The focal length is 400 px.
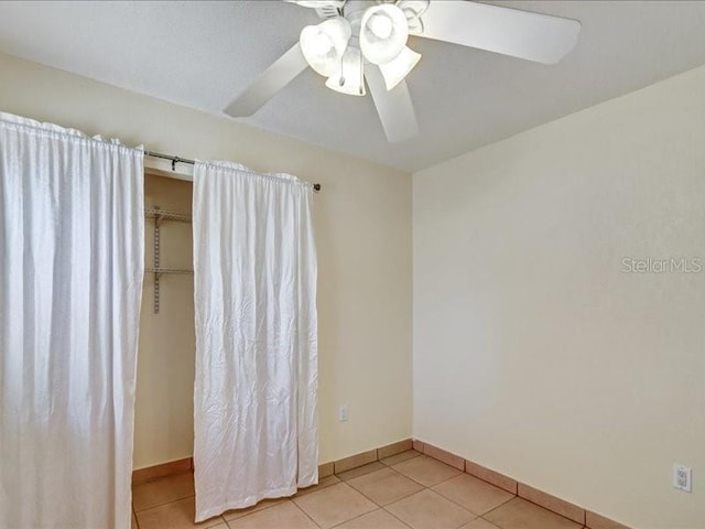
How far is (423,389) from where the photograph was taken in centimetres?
322

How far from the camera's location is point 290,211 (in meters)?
2.50

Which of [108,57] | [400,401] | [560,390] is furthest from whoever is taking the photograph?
[400,401]

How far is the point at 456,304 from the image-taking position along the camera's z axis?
117 inches

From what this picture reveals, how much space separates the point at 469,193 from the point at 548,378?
136 cm

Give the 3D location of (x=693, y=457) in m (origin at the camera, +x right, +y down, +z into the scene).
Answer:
(1.57, 0.89, 1.84)

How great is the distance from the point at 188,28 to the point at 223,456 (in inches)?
83.0

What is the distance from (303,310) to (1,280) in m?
1.47

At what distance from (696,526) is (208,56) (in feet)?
10.1

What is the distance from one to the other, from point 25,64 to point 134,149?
584mm

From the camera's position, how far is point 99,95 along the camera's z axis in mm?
2049

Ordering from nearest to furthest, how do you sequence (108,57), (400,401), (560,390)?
(108,57) < (560,390) < (400,401)

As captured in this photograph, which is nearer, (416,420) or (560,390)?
(560,390)

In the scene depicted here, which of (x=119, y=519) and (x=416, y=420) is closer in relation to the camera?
(x=119, y=519)

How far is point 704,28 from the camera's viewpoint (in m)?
1.60

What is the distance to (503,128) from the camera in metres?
2.54

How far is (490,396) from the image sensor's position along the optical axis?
271 centimetres

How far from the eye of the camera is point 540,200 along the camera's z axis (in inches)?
97.7

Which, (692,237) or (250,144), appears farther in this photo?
(250,144)

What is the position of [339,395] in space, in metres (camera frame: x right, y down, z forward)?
(-0.09, 0.94, 2.87)

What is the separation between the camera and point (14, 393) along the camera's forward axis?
1.67 m

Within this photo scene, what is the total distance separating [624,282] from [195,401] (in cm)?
236

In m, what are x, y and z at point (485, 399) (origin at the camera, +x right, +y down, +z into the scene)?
(0.91, 0.93, 2.75)
